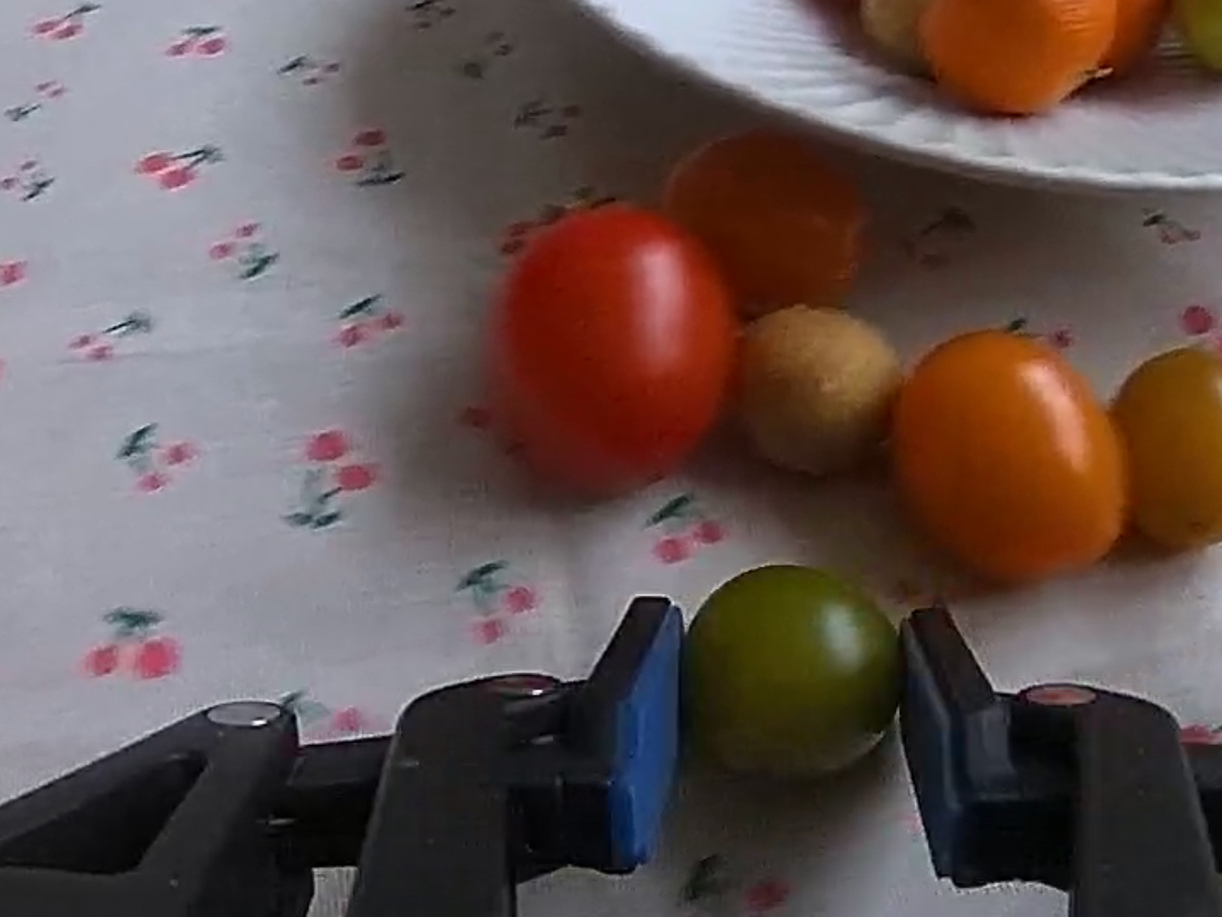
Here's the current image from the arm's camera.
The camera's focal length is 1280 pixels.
Could you tell me how far apart the small orange fruit at column 1019, row 24 and the cherry-print cloth at column 43, row 402 really are? Reply in plain English.
The Euclidean distance from the small orange fruit at column 1019, row 24 to the cherry-print cloth at column 43, row 402 measures 0.18 m.
What width must the gripper clear to close on the red tomato at column 613, row 318? Reply in plain English.
The red tomato at column 613, row 318 is approximately 0.04 m in width.
Let me know the depth of the red tomato at column 613, row 318. Reply in plain English.
The depth of the red tomato at column 613, row 318 is 0.18 m.
